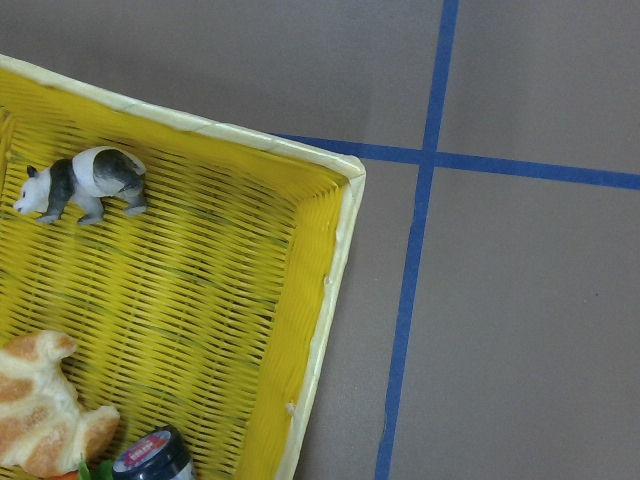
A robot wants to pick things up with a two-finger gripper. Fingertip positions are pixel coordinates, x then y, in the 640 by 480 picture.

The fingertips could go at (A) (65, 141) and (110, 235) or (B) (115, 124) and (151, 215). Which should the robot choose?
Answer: A

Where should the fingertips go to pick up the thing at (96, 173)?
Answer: [[79, 142], [111, 230]]

